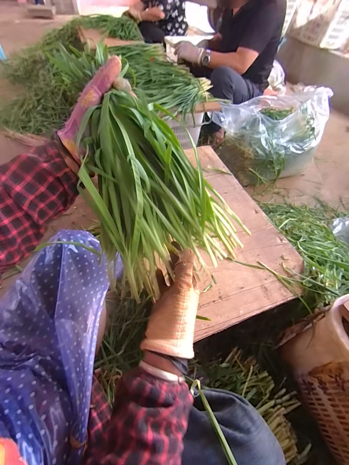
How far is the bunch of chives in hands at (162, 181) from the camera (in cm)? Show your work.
Opposite edges: (103, 94), (221, 260)
Real size ≈ 27.8 cm
Size in the image = √((221 - 103)² + (260 - 94)²) = 204 px
Focal length ≈ 210 px
Depth = focal length × real size / size in the image = 210 × 27.8 / 204 = 28.6 cm
